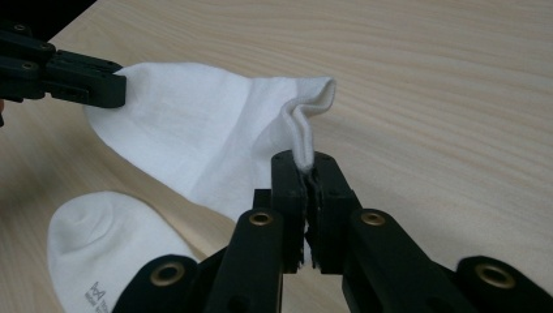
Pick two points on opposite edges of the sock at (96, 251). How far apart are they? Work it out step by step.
Physical size: about 8.5 cm
Opposite edges: (53, 282), (153, 211)
Size in pixels = sqrt((153 - 53)^2 + (282 - 211)^2) = 123 px
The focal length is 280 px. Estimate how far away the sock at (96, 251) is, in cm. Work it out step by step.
Distance from the camera = focal length * physical size / size in pixels = 280 * 8.5 / 123 = 19.3 cm
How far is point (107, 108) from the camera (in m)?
0.187
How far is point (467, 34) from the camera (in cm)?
19.8
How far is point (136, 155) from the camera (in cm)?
18.2
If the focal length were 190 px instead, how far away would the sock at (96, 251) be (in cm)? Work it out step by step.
Distance from the camera = focal length * physical size / size in pixels = 190 * 8.5 / 123 = 13.1 cm
